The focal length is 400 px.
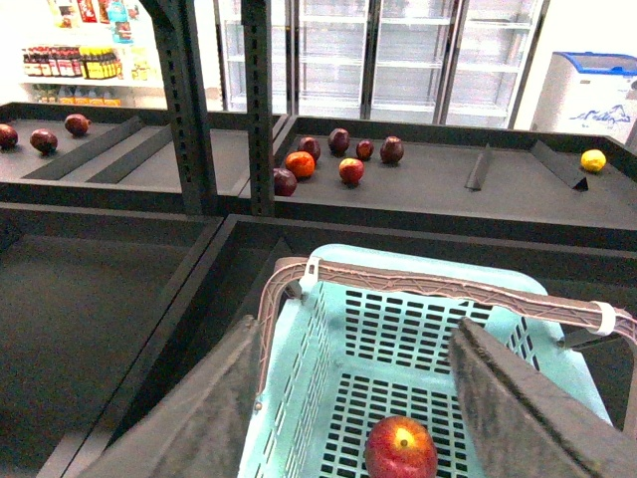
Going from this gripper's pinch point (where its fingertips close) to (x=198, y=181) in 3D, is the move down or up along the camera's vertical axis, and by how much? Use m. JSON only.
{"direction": "up", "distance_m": 0.152}

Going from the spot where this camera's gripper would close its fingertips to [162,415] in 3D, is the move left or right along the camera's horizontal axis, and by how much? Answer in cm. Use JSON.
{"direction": "left", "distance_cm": 3.5}

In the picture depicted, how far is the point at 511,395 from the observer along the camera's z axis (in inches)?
2.89

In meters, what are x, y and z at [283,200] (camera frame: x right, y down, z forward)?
(-0.082, -0.101, 0.937)

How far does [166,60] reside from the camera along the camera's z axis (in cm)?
70.6

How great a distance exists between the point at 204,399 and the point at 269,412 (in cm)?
29.3

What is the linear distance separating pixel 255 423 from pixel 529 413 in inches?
11.31

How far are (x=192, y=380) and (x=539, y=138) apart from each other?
1.699m

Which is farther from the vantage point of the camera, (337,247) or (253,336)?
(337,247)

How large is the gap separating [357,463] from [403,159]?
112.6 cm

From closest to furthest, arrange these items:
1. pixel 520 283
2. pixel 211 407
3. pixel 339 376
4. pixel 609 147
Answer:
pixel 211 407
pixel 520 283
pixel 339 376
pixel 609 147

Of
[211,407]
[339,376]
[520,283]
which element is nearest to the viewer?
[211,407]

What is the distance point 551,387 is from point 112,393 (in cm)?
53.0

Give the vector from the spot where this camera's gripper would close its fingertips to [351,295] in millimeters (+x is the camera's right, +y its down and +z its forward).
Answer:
(35, 46, 419)

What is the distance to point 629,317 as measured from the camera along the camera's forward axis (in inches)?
10.56

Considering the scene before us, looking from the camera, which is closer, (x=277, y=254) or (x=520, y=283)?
(x=520, y=283)

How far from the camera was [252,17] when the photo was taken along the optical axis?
64.9 cm

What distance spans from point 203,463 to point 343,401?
51.5 centimetres

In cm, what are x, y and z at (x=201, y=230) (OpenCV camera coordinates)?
(-25.3, -2.9, 86.3)

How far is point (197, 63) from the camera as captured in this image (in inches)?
29.63

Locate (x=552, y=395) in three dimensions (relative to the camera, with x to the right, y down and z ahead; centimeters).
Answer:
(4.2, 2.7, 7.1)

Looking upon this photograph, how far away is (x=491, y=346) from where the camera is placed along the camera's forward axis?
3.34 inches

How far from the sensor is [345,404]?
535 millimetres

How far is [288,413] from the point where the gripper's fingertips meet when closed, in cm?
33.0

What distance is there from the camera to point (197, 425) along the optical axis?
64mm

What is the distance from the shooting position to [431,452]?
1.387 ft

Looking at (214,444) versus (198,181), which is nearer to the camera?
(214,444)
